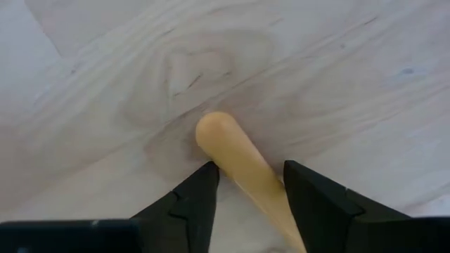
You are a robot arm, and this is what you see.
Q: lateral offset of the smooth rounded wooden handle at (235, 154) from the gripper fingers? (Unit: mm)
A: Left 6 mm
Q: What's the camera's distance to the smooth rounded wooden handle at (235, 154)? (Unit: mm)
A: 104 mm
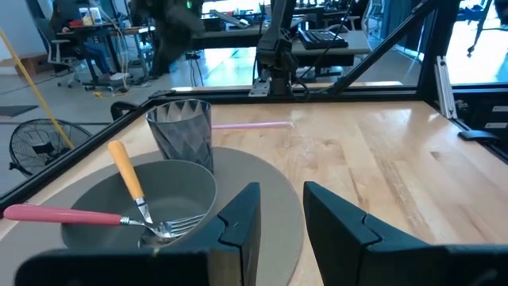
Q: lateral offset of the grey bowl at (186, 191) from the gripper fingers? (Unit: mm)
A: Left 109 mm
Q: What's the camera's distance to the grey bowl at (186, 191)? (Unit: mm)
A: 365 mm
